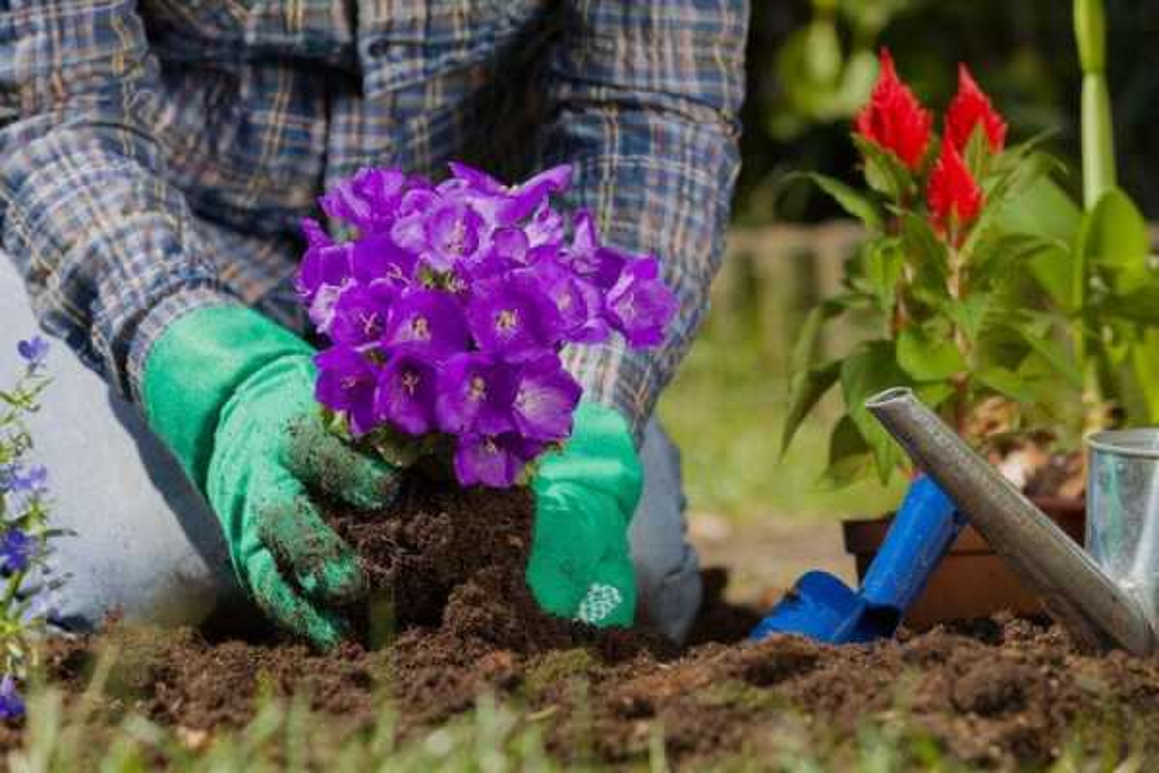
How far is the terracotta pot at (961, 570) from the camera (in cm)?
354.3
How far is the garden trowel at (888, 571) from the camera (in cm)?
337.8
